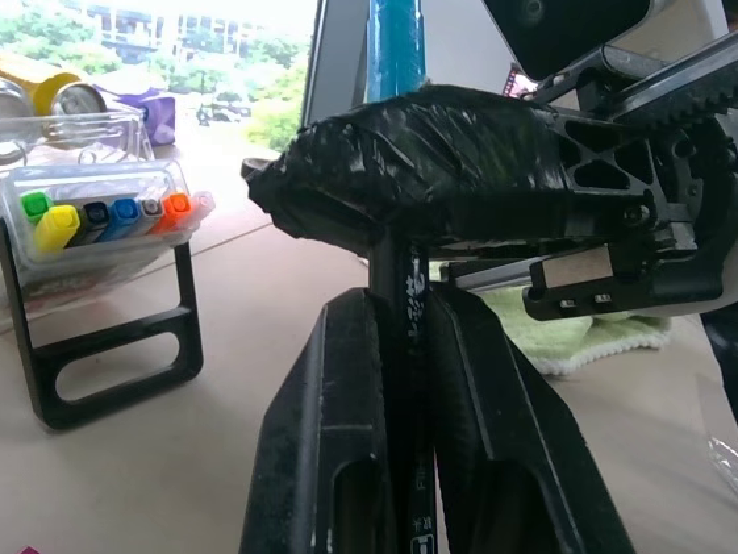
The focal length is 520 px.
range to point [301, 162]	9 centimeters
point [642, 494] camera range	26 centimeters
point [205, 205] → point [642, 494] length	26 centimeters
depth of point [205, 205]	24 centimeters
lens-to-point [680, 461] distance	29 centimeters
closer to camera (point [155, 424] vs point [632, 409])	Point [155, 424]
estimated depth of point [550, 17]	13 centimeters
